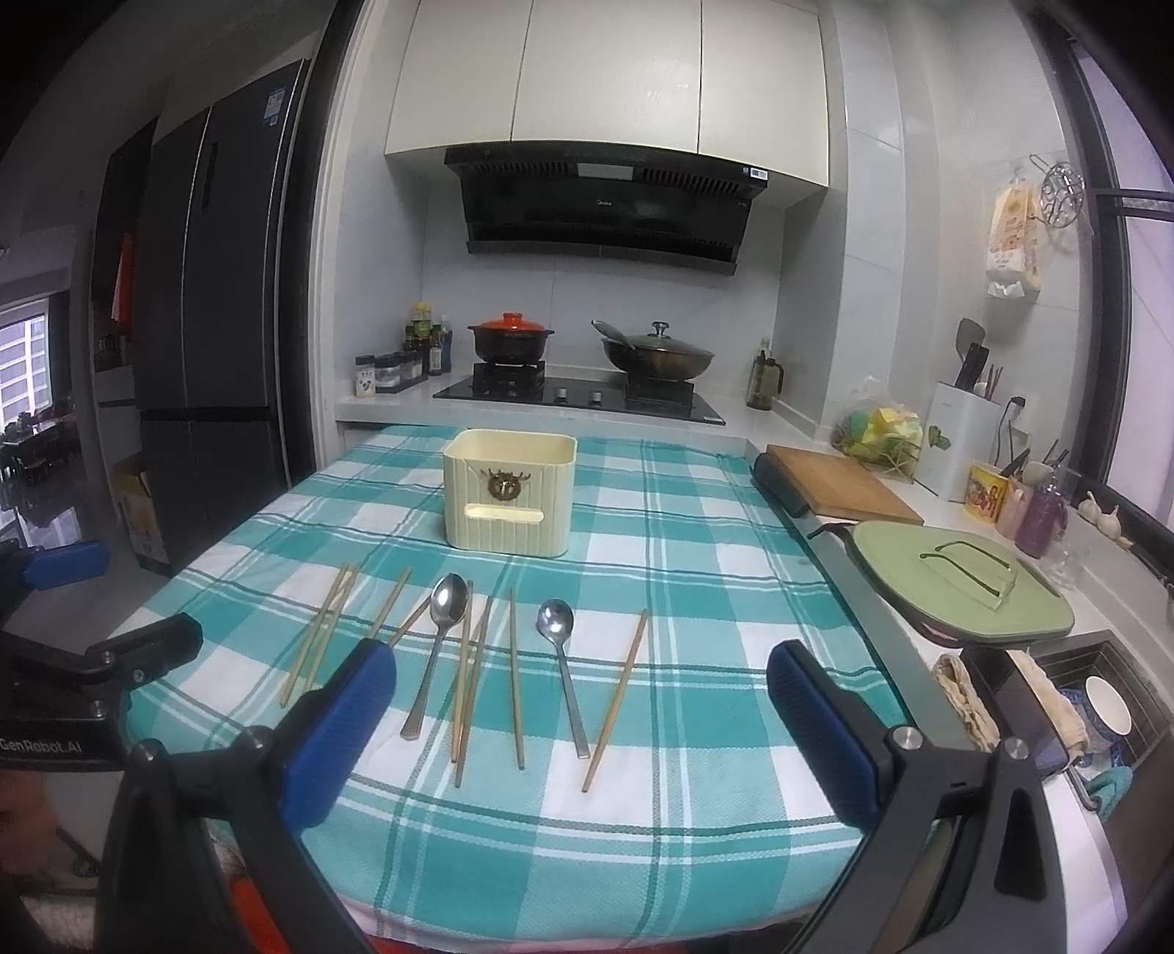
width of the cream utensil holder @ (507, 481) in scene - 154 millimeters
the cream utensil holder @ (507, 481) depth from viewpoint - 517 millimeters
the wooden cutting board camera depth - 676 millimeters
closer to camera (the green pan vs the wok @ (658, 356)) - The green pan
